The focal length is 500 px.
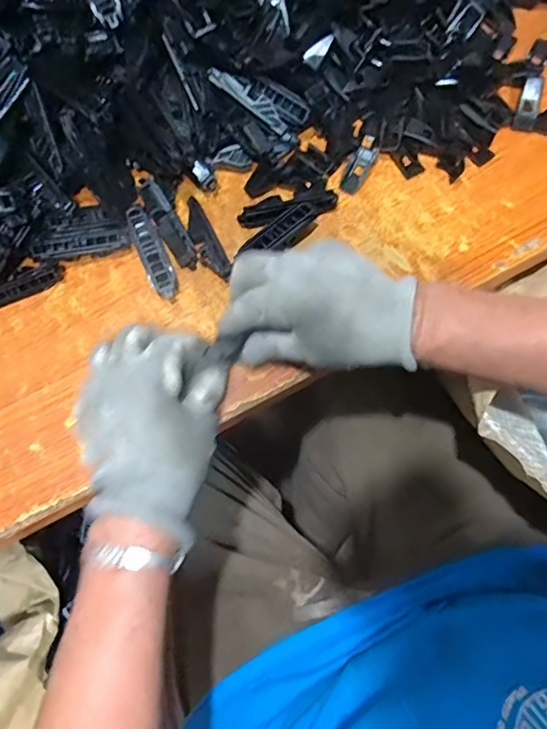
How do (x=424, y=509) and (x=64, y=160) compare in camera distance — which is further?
(x=424, y=509)

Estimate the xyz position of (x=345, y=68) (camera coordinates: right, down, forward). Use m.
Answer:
(0.059, -0.243, 0.413)

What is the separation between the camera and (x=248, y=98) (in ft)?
1.338

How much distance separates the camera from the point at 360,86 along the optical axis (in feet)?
1.380

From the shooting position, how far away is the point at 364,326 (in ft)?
1.024

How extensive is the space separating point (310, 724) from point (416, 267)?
0.346m

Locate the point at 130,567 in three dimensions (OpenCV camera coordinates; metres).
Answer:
(-0.080, 0.113, 0.280)

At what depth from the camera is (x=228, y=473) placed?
528 mm

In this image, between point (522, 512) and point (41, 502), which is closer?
point (41, 502)

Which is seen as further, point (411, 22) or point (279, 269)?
point (411, 22)

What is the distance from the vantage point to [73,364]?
1.270ft

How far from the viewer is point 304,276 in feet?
1.017

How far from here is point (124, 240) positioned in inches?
15.91

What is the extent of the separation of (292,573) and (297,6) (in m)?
0.474

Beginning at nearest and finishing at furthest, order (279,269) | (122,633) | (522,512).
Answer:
(122,633) → (279,269) → (522,512)

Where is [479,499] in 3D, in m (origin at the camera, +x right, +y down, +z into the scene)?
(0.180, 0.118, 0.441)

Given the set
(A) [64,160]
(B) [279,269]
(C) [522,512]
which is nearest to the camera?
(B) [279,269]

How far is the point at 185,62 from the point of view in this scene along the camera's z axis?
1.302ft

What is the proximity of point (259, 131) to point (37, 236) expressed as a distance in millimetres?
195

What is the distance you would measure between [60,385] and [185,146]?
8.14 inches

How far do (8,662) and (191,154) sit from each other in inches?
27.93

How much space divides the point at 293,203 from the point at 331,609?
33.6cm

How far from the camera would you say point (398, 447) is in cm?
47.6
